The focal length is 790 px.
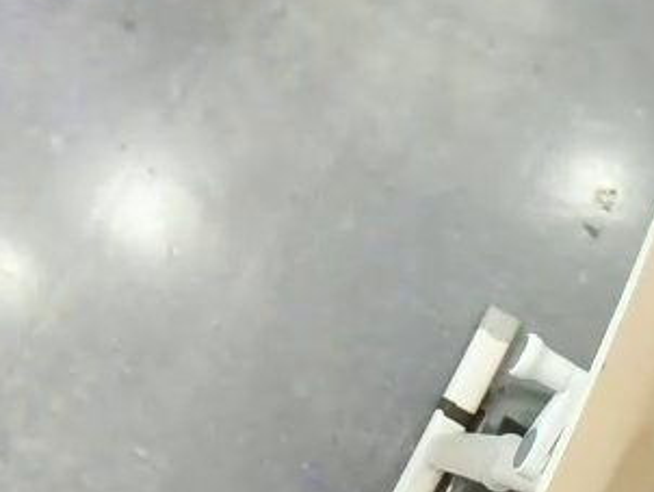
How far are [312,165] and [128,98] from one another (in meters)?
0.347

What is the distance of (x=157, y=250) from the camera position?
4.212ft

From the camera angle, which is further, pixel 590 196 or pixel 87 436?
pixel 590 196

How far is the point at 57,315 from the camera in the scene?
1258mm

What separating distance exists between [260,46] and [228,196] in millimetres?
279

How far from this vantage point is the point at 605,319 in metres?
1.288

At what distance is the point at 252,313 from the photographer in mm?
1268

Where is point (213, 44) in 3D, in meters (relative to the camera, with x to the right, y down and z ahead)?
(-0.205, -0.358, 1.360)

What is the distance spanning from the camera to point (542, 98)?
1363mm

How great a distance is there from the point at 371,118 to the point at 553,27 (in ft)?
1.308

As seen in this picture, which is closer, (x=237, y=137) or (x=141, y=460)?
(x=141, y=460)

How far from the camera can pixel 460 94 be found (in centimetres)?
135.7

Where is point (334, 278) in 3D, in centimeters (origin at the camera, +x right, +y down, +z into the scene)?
(1.2, 5.3, 128.4)

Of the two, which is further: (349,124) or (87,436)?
(349,124)

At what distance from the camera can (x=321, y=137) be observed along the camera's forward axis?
1331mm

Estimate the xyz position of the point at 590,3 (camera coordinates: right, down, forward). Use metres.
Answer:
(0.499, -0.476, 1.411)

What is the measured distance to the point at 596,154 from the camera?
134.8cm

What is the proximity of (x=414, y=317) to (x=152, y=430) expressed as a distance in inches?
18.36

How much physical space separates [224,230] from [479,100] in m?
0.500

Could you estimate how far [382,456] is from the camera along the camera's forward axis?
1230mm

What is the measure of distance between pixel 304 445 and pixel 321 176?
444 mm
